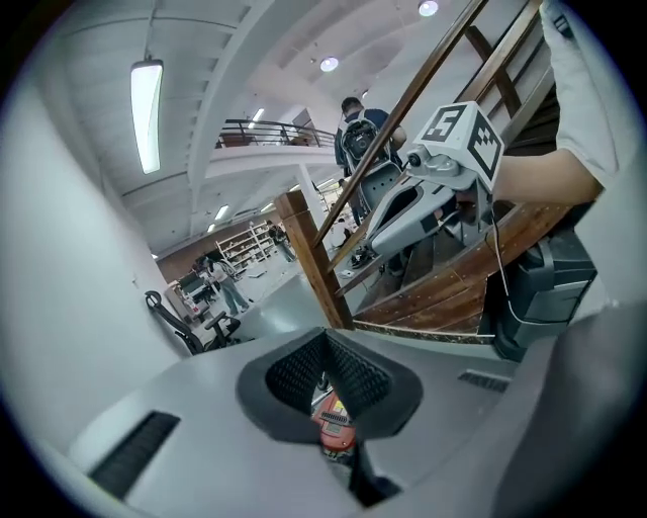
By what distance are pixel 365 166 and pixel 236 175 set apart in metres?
2.945

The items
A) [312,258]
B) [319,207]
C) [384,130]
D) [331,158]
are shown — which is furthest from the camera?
[331,158]

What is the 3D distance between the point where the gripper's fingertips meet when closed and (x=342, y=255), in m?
0.835

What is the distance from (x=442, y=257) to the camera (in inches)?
32.41

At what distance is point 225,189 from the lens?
339.2 cm

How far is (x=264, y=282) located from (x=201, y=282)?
210.7 cm

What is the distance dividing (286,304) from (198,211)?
3.576m

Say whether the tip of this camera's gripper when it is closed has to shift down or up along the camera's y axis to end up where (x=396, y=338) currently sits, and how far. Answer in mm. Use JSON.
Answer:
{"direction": "down", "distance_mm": 627}

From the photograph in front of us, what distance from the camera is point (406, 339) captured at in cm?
103.7

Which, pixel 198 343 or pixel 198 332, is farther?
pixel 198 332

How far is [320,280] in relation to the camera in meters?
1.099

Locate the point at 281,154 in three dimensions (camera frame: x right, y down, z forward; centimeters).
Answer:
(-98.3, -234.8, 309.2)

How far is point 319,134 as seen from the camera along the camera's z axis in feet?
15.127

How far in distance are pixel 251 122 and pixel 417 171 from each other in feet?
14.053

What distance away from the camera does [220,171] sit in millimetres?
2143

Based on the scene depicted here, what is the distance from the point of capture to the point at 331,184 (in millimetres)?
5661

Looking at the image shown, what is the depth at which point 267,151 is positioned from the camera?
9.034 feet

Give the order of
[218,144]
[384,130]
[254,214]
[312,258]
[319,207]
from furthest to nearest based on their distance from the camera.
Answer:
[254,214] → [319,207] → [218,144] → [312,258] → [384,130]

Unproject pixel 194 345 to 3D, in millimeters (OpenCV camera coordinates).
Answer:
(-1184, 826, 1024)

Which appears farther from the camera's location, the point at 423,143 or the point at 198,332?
the point at 198,332

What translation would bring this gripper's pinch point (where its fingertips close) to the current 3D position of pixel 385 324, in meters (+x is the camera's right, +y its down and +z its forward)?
(0.496, 0.510, 1.025)

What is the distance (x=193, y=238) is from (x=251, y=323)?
4.918 meters

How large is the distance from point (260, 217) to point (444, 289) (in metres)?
6.108

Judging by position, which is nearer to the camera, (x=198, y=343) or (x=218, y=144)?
(x=198, y=343)

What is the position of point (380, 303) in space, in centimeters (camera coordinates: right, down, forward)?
(42.3, 35.6, 107.3)

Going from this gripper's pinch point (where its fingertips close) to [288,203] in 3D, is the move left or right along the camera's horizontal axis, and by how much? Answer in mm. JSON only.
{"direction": "left", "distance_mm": 232}

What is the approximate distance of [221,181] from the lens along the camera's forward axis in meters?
2.932
